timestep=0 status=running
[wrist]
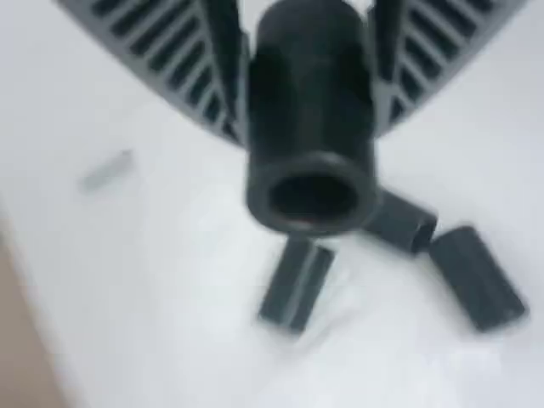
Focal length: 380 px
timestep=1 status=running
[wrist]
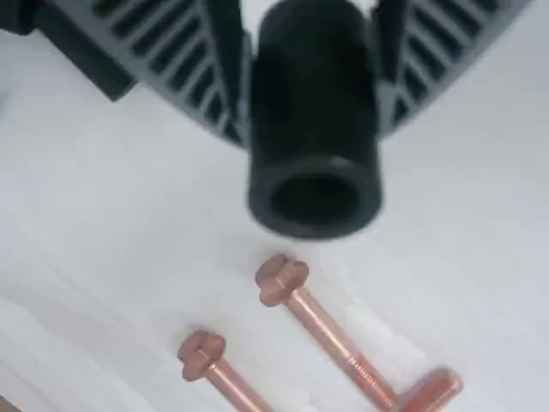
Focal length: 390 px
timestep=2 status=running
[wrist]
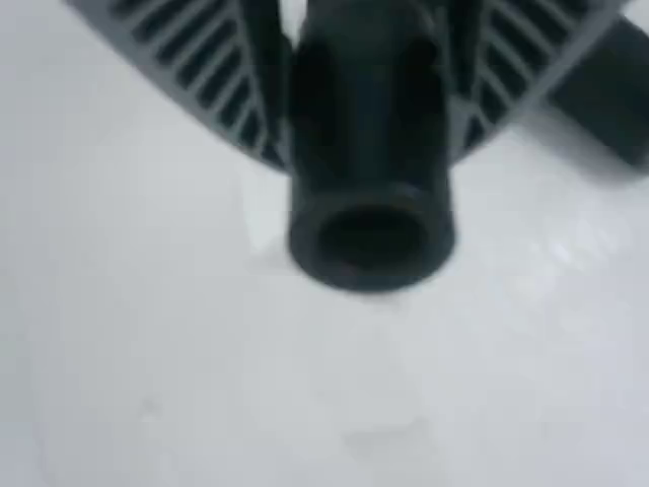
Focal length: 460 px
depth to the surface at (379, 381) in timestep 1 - 0.22 m
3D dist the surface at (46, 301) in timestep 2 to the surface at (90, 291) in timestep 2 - 0.02 m
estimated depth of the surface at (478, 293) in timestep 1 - 0.23 m
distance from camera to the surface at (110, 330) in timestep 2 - 0.19 m
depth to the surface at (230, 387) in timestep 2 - 0.21 m
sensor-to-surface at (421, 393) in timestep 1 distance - 0.21 m
